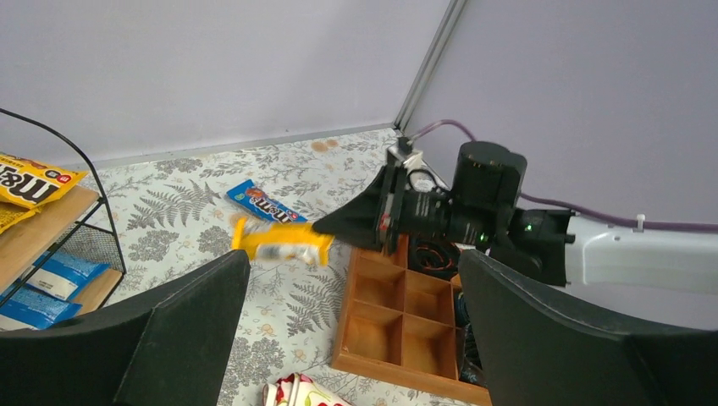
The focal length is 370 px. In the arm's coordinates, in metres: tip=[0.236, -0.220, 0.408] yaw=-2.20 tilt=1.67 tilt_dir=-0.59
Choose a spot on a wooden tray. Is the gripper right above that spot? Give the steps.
Wooden tray: pixel (394, 347)
Spot straight below the gripper: below the image
Gap right in the image ≈ 0.180 m
Gap up in the image ≈ 0.150 m
Image right, in the arm's axes = (cos(yaw), sin(yaw)) = (cos(-2.20), sin(-2.20)) = (-0.589, -0.808)
Image up, in the arm's axes = (-sin(yaw), cos(yaw)) = (0.808, -0.589)
Move = gap right × image right + gap up × image up = 0.180 × (-0.589, -0.808) + 0.150 × (0.808, -0.589) = (0.015, -0.234) m
Goal = tip + move = (0.236, -0.220) + (0.015, -0.234) = (0.251, -0.454) m
Distance to move = √(0.015² + (-0.234)²) = 0.234 m
Lined up (within 0.02 m)? 0.234 ≥ 0.02, so no
